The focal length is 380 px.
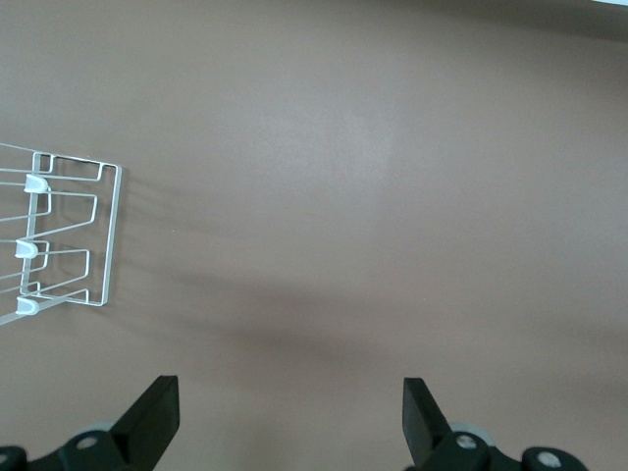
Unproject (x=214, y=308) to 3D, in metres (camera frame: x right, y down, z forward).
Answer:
(-0.166, 0.111, 0.615)

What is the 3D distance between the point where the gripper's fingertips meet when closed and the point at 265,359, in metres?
0.48

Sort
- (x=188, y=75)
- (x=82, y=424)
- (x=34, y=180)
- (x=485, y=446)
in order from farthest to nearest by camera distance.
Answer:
(x=82, y=424) > (x=188, y=75) > (x=34, y=180) > (x=485, y=446)

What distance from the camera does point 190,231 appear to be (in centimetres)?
60.3

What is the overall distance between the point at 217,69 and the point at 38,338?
52.5 cm

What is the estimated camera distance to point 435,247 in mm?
602

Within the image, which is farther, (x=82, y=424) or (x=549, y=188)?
(x=82, y=424)

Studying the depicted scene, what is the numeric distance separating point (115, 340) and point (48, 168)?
29.4 cm

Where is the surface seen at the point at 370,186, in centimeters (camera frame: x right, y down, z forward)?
(8.3, -8.2, 59.4)

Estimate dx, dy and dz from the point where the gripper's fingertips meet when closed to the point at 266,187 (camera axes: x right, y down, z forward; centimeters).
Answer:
(-6.9, -14.3, 43.1)

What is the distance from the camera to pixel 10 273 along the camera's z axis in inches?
24.08

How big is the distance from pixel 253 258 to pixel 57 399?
0.41 m

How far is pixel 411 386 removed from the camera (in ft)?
0.53

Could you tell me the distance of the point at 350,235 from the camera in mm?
601

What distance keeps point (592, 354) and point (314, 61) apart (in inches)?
25.40

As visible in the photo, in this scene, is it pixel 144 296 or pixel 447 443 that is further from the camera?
pixel 144 296

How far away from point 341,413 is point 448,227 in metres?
0.35

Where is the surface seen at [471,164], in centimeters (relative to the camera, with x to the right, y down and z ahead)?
(24.0, -11.7, 58.9)

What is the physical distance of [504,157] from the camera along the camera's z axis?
0.59 metres

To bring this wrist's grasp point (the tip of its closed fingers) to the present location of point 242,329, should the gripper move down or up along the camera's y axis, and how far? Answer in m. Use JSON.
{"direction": "down", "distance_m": 0.083}

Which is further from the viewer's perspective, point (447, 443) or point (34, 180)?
point (34, 180)

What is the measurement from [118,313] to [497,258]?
61.8 centimetres

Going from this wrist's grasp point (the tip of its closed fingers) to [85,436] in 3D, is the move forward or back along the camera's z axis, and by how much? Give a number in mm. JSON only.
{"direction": "back", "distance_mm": 59}

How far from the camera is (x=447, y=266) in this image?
1.984ft

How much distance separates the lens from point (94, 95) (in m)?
0.58

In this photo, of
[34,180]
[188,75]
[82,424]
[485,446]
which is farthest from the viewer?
[82,424]

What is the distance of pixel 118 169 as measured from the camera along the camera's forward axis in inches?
23.26
